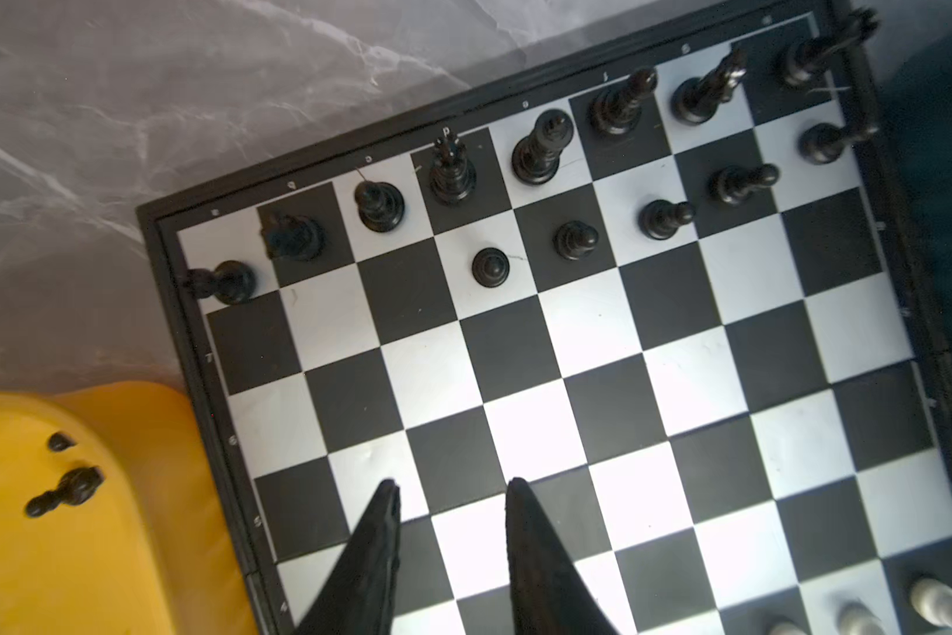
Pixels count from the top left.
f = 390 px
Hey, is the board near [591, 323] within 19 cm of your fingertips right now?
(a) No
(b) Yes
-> (b)
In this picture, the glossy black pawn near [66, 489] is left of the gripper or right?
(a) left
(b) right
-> (a)
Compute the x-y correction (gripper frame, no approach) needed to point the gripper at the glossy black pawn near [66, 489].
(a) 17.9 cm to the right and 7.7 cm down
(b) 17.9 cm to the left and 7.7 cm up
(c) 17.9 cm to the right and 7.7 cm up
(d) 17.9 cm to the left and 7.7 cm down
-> (d)
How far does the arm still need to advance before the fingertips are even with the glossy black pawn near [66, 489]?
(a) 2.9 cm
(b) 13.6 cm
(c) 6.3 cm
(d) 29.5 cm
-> (c)
